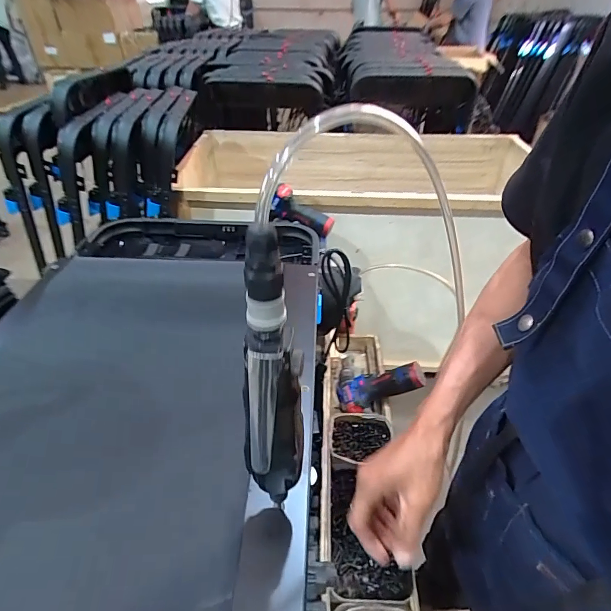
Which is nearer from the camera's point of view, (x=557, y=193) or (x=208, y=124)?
(x=557, y=193)

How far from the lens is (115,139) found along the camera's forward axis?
101.2 centimetres

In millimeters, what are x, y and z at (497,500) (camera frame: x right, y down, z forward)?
(215, 218, 451)

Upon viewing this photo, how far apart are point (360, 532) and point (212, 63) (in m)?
1.75

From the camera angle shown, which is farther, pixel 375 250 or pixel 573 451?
pixel 375 250

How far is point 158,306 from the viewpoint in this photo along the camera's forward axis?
1.940 feet

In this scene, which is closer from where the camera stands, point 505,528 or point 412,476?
point 412,476

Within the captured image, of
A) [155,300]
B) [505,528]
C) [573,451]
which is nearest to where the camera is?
[573,451]

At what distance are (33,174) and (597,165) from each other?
1.27 metres

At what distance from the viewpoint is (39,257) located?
1188 mm

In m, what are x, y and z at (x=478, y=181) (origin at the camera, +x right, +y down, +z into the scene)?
(0.767, -0.551, 1.777)

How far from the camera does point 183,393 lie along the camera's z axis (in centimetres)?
50.9

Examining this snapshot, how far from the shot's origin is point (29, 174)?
107.5cm

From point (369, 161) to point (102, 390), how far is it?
1.51m

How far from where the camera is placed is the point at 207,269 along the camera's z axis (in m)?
0.69

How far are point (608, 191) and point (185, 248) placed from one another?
2.521 feet

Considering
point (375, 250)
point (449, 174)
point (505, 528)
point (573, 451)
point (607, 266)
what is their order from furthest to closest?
point (449, 174), point (375, 250), point (505, 528), point (573, 451), point (607, 266)

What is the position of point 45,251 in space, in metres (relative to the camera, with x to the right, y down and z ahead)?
(-0.765, -0.158, 1.181)

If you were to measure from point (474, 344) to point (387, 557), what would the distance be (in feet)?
0.79

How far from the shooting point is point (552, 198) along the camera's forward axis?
0.31 m

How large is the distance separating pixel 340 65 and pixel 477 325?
7.091 feet

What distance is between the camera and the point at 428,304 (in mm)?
1448

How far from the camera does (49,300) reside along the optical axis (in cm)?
65.5
